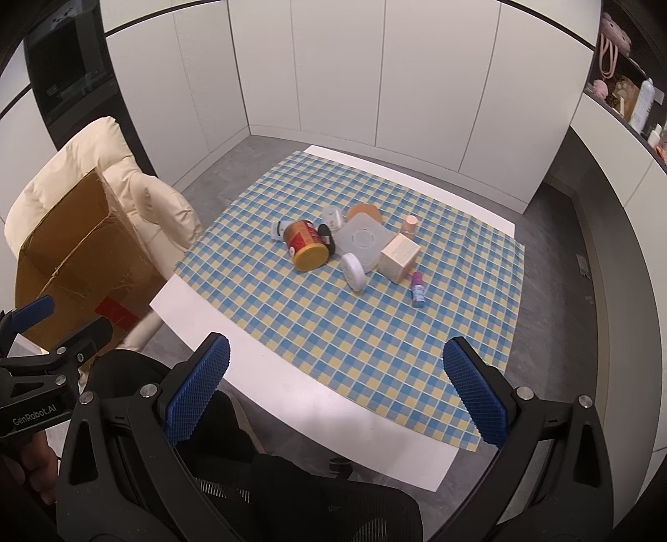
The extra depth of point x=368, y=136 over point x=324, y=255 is 33 in.
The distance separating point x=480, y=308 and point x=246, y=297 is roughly 15 in.
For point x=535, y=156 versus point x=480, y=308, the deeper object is point x=535, y=156.
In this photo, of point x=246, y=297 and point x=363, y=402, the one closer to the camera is point x=363, y=402.
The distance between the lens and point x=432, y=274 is 16 in.
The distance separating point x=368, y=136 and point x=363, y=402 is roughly 51 in.
